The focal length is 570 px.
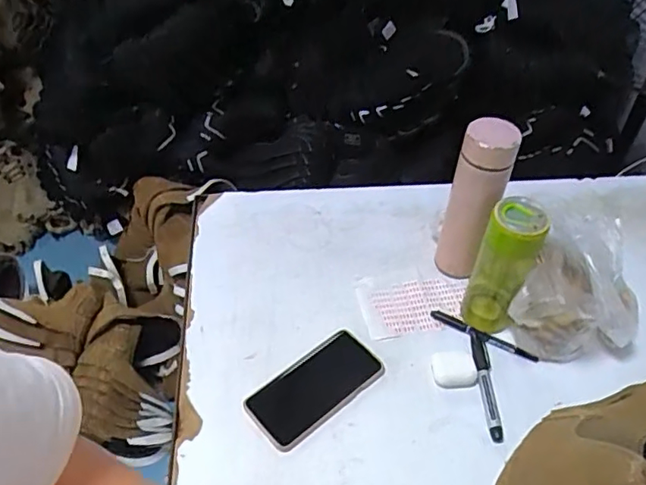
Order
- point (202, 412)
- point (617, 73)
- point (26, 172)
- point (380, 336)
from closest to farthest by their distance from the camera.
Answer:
point (202, 412) < point (380, 336) < point (617, 73) < point (26, 172)

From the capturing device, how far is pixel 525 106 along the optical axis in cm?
179.2

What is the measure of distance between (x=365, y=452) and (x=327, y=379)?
99 mm

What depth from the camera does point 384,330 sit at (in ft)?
2.503

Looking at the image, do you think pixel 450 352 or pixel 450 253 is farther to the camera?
pixel 450 253

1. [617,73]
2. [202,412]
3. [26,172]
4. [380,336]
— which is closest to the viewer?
[202,412]

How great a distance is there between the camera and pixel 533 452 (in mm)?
445

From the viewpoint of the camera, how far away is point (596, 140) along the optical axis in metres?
1.766

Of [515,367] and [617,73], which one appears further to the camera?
[617,73]

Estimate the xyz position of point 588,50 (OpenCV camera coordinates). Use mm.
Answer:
(777, -562, 1673)

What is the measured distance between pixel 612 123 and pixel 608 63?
0.185 metres

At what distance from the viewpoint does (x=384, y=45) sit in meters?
1.764

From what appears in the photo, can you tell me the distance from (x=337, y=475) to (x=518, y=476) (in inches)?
9.01

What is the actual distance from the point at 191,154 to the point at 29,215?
2.301ft

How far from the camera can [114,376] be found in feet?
4.496

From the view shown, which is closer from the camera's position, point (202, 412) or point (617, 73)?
point (202, 412)

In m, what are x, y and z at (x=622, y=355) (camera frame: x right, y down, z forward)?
(0.390, 0.147, 0.745)

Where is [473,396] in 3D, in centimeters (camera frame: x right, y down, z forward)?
(18.1, 18.6, 69.0)

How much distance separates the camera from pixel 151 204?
1584 millimetres

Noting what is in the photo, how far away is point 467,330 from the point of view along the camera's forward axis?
2.487ft

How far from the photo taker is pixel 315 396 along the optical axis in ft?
2.236

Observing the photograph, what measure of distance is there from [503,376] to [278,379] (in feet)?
0.915

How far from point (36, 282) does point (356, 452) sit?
137.2cm
